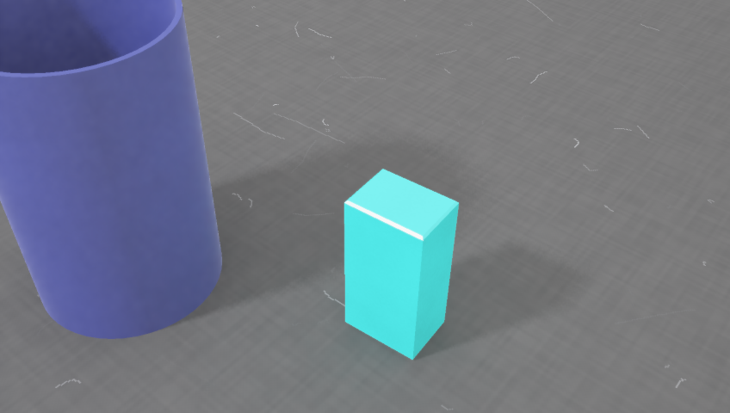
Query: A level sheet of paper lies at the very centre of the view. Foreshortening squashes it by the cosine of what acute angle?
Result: about 49°
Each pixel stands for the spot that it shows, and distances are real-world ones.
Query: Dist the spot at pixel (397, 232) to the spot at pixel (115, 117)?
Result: about 9 cm
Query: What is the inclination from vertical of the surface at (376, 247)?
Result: about 0°
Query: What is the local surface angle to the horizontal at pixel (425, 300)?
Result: about 90°
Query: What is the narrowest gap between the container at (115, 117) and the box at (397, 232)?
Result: about 6 cm
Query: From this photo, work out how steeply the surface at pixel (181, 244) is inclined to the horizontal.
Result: about 90°
